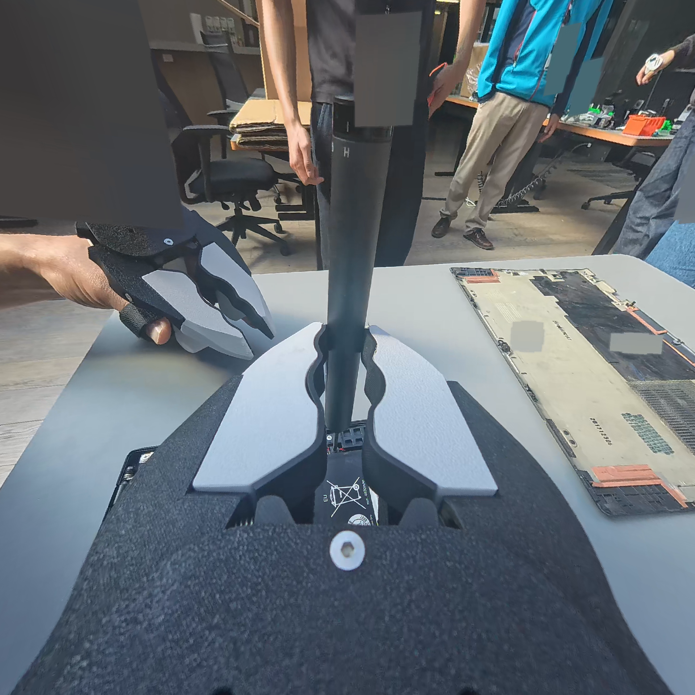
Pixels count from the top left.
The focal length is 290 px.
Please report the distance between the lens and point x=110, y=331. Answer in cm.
about 30.4 centimetres

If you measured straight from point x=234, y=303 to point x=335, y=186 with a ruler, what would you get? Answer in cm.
about 18.8 centimetres

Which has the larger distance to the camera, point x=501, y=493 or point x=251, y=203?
point x=251, y=203

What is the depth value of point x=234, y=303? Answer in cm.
about 24.7 centimetres

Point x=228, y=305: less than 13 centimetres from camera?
no

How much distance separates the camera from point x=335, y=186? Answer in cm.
about 8.3 centimetres

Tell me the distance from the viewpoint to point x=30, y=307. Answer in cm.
about 151.5 centimetres

